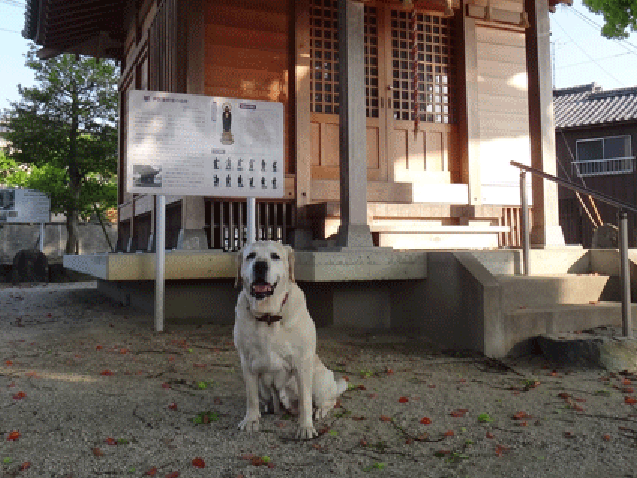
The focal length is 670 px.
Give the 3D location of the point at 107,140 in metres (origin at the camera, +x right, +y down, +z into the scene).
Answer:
(-6.29, -2.95, 19.82)

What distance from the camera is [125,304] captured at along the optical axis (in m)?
8.27

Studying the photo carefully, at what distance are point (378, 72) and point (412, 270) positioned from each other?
3048mm

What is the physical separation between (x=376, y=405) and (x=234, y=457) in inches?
45.9

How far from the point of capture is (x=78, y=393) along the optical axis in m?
4.32

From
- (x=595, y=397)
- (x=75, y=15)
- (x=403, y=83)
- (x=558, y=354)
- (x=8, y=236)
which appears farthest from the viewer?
(x=8, y=236)

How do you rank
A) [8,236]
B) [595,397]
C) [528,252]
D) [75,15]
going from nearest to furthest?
[595,397] < [528,252] < [75,15] < [8,236]

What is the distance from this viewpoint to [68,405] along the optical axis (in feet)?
13.3

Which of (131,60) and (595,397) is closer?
(595,397)

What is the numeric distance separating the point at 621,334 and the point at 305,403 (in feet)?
10.4

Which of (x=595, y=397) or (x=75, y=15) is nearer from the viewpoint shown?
(x=595, y=397)

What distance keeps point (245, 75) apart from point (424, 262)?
2984 mm

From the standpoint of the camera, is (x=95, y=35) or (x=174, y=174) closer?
(x=174, y=174)

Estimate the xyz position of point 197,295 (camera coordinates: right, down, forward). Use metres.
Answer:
(-1.23, 0.57, 6.87)

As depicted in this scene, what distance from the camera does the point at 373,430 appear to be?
3666mm

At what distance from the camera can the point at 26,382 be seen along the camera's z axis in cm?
456

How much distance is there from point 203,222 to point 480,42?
4335 mm

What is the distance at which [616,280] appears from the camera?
22.0ft

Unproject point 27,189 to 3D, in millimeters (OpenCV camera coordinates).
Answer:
(-7982, -1372, 18440)

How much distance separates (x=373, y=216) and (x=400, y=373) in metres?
2.92

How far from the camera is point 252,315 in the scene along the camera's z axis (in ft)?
11.8

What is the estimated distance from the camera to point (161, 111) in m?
5.89

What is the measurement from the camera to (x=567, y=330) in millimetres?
5728
